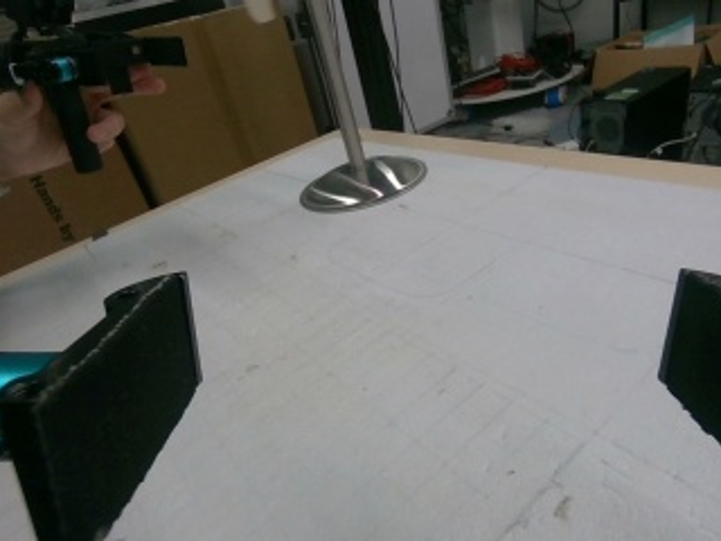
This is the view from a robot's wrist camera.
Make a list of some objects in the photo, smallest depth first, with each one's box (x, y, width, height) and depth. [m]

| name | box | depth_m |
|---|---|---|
| silver metal stand | [300, 0, 126, 212] | 0.546 |
| black computer tower | [581, 68, 111, 92] | 1.556 |
| large cardboard box | [115, 9, 203, 194] | 1.975 |

